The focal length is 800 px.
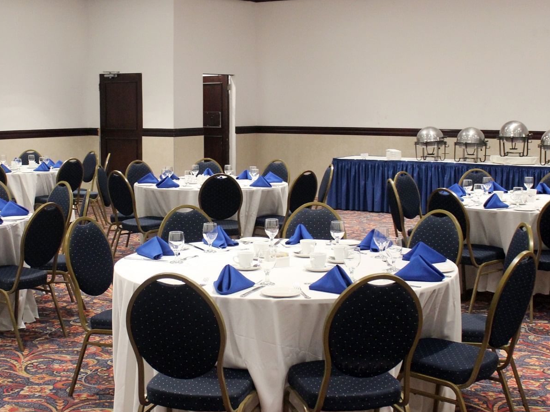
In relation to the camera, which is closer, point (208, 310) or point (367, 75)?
point (208, 310)

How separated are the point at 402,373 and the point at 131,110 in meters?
10.0

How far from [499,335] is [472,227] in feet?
10.2

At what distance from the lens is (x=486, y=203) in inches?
264

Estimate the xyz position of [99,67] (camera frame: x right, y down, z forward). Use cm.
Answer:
(-294, -233, 1326)

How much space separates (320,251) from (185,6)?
29.4ft

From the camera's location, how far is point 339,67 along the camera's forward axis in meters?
13.6

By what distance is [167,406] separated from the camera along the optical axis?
3351 millimetres

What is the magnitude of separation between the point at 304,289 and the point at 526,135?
8.07 metres

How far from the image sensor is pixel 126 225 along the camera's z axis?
7931mm

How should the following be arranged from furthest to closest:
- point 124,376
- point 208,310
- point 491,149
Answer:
point 491,149 → point 124,376 → point 208,310

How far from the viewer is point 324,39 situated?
13.7 metres

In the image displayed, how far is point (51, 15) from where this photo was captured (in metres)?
12.6

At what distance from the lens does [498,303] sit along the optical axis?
3.67 meters

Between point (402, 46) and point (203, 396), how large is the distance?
10.6 meters

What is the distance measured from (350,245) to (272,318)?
1.40 metres

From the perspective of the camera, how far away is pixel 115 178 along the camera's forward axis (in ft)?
26.0

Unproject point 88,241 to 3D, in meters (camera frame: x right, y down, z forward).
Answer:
(-1.07, 0.20, 4.56)

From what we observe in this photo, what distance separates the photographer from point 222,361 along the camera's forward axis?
3.41m

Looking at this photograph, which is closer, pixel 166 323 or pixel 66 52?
pixel 166 323

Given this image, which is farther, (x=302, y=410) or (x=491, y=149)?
(x=491, y=149)

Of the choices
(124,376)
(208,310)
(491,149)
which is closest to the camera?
(208,310)

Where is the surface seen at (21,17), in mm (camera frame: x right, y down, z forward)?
(-3892, -2902, 12116)
